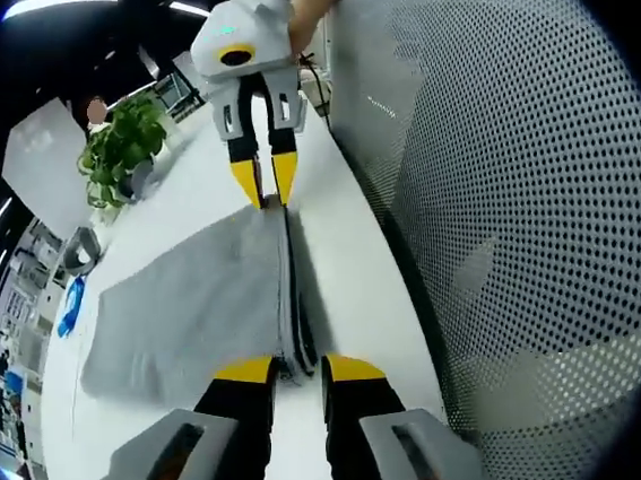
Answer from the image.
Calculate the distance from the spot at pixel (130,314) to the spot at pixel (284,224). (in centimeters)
About 23.0 cm apart.

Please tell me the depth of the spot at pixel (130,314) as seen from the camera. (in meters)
0.217 m from the camera.

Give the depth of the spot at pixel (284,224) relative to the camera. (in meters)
That's 0.205 m.

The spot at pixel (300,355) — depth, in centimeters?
12.5 cm, roughly.

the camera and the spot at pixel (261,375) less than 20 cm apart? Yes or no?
Yes.

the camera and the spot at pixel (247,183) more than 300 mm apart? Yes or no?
No.

